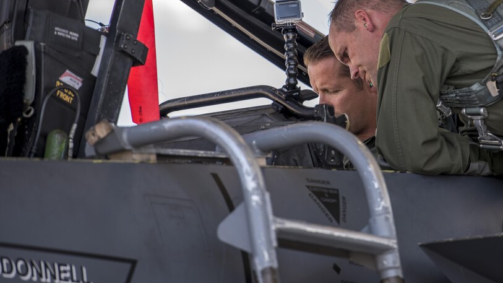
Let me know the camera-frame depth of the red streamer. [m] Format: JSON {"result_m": 2.37}
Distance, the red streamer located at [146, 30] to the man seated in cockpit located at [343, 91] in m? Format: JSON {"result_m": 0.60}
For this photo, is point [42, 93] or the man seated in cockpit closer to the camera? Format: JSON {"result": "point [42, 93]"}
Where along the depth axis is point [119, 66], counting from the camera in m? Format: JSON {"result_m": 1.62}
